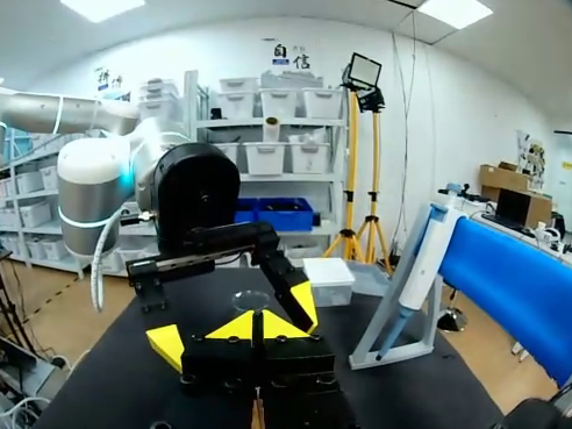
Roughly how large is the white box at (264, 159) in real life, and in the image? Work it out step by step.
Real span ≈ 24.4 cm
Edge pixels: (248, 159), (283, 159)
Span in pixels = 283 - 248 = 35 px
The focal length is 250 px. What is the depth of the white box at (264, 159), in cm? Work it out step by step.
Depth = focal length × real span / span in pixels = 250 × 24.4 / 35 = 174.3 cm
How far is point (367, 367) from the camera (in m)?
0.325
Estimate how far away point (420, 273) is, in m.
0.219
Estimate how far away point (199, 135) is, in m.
1.796
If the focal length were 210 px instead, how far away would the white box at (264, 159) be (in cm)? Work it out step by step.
Depth = focal length × real span / span in pixels = 210 × 24.4 / 35 = 146.4 cm
